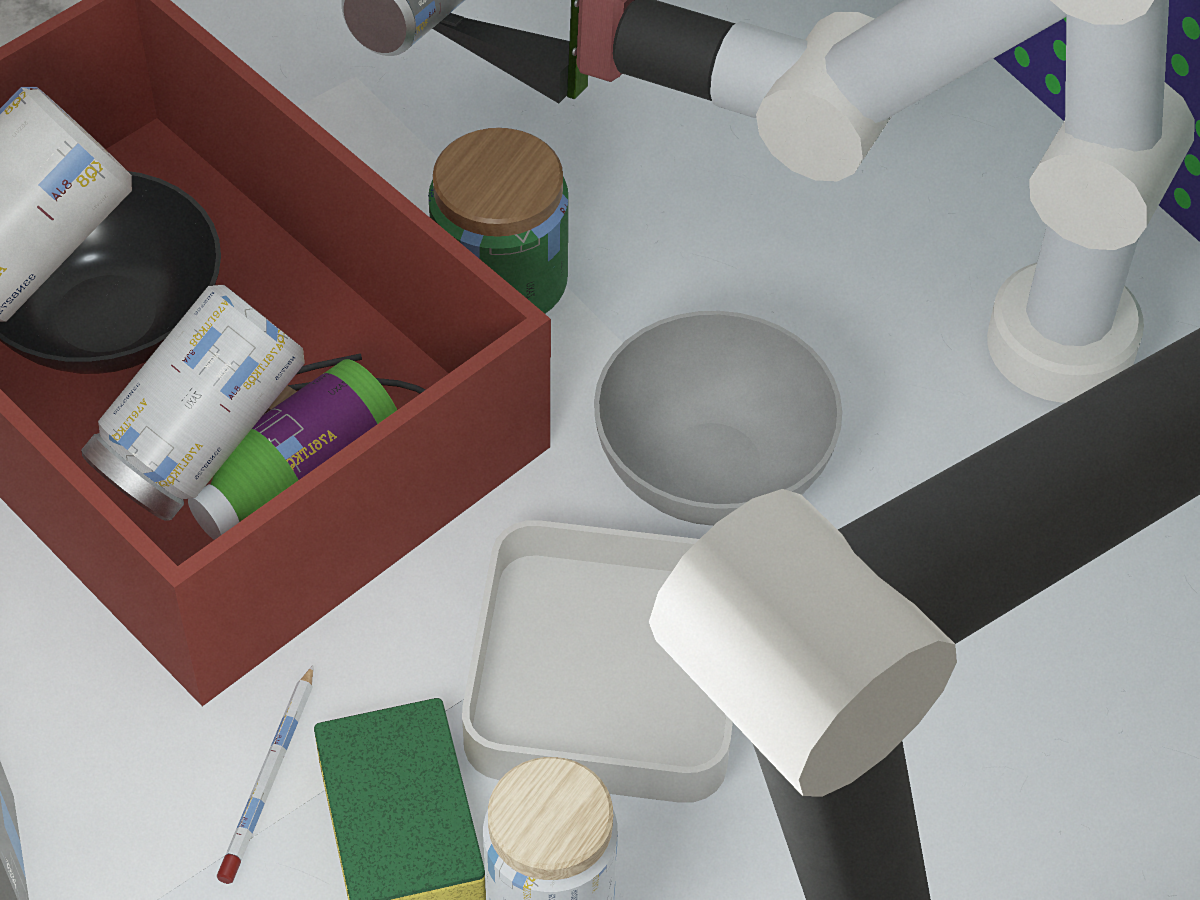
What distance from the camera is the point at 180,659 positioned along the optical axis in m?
1.272

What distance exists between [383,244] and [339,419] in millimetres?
120

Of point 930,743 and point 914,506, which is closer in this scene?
point 914,506

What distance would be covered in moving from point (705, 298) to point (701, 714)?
300 millimetres

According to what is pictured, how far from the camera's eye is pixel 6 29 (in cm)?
254.7

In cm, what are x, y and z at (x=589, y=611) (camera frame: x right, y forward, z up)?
(-0.6, 133.3, -9.1)

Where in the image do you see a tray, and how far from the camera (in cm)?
(588,665), 131.2 cm

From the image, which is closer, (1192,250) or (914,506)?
(914,506)

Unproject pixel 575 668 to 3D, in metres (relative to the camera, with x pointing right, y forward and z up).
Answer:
(-0.014, 1.310, -0.121)

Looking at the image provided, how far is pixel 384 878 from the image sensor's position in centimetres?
119.3

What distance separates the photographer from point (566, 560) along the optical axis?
135.3cm

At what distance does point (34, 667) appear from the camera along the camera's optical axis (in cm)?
130.8

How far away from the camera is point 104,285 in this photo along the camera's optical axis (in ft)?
4.798

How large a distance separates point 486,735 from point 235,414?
22.2 centimetres

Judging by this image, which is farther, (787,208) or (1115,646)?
(787,208)

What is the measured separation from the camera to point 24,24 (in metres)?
2.552

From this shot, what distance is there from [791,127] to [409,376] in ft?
0.896

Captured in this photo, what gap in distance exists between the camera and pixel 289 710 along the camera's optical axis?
1285 mm

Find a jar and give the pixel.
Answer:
(507, 208)
